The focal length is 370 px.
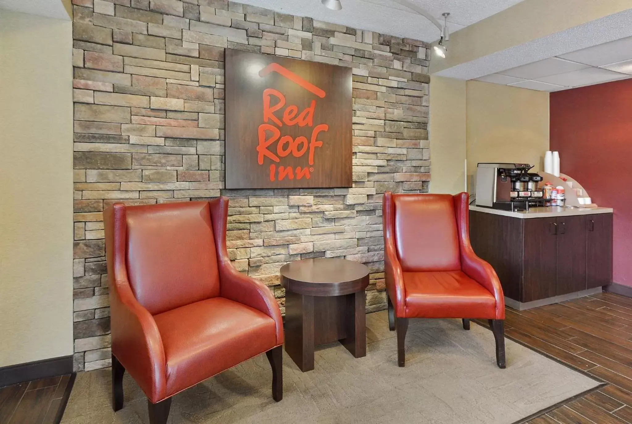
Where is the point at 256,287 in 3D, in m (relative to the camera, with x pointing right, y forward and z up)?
(-0.33, 2.04, -0.42)

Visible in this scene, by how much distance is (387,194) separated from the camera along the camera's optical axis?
9.46 ft

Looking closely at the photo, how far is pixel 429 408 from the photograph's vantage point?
194 centimetres

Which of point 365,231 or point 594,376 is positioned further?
point 365,231

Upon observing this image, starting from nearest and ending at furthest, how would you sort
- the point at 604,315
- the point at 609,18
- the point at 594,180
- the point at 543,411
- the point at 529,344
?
the point at 543,411 → the point at 609,18 → the point at 529,344 → the point at 604,315 → the point at 594,180

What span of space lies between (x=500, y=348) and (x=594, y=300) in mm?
2088

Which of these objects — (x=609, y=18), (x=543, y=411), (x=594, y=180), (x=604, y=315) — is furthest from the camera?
(x=594, y=180)

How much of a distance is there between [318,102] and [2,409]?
2754 millimetres

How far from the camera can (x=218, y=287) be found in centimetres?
228

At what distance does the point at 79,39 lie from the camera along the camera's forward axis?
2.25 m

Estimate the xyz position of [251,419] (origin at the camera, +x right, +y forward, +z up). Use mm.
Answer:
(-329, 1860, -1051)

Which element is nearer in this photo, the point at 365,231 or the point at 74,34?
the point at 74,34

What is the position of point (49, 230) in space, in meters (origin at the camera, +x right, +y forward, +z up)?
(-1.61, 2.21, -0.11)

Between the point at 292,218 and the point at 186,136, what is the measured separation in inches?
39.8

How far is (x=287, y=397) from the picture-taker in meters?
2.04

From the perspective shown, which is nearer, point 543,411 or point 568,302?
point 543,411

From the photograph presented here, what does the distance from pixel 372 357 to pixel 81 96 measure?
2513 mm

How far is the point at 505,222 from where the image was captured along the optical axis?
3441 millimetres

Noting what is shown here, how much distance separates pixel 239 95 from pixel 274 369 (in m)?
1.86

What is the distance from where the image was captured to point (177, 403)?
6.57 feet

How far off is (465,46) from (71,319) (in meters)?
3.61

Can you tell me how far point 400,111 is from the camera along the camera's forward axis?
342 cm

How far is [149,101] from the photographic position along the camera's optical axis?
2.45 metres
